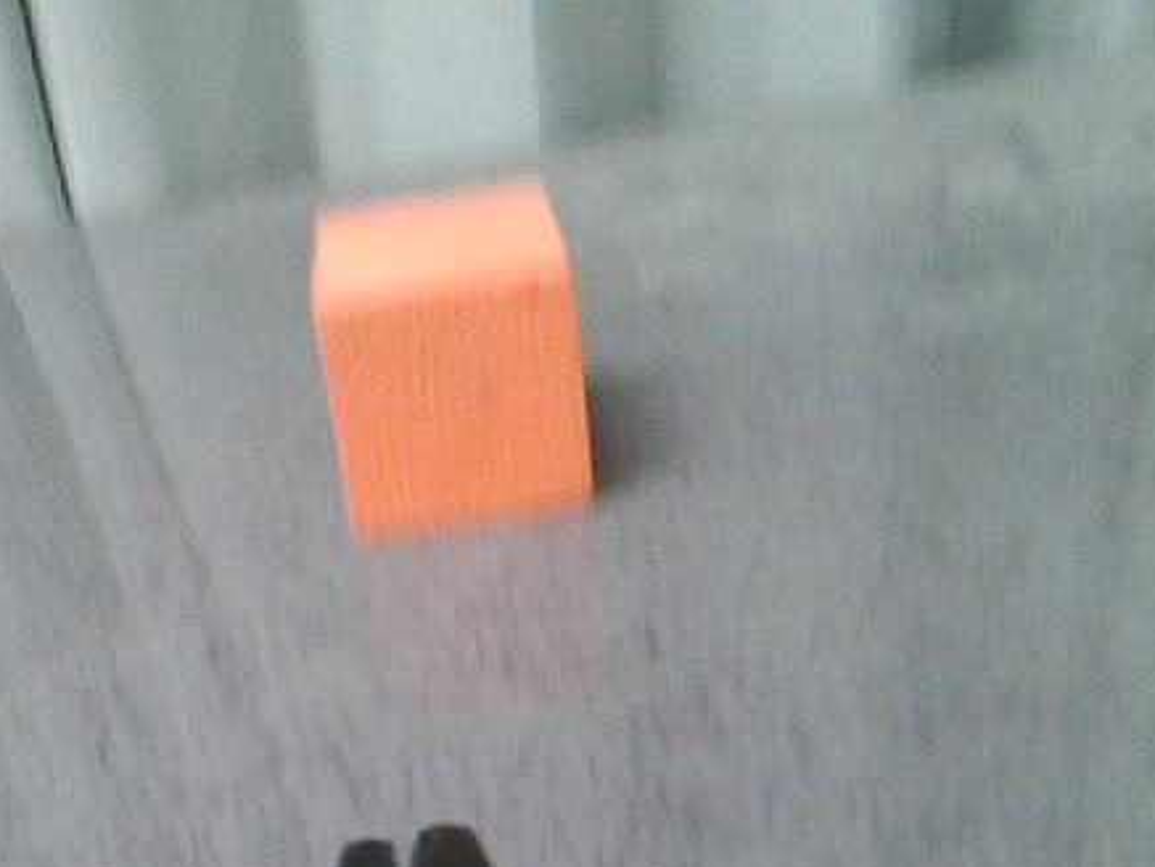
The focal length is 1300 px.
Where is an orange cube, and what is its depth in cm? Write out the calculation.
Position in the image: (453, 355)
Opposite edges: (325, 380), (581, 342)
Size in the image = sqrt((581 - 325)^2 + (380 - 342)^2) = 259 px
Physical size: about 6.0 cm
Distance from the camera = focal length * physical size / size in the image = 1300 * 6.0 / 259 = 30.1 cm
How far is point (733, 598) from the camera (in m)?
0.28
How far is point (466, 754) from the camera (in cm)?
24.5
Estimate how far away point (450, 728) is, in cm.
25.2
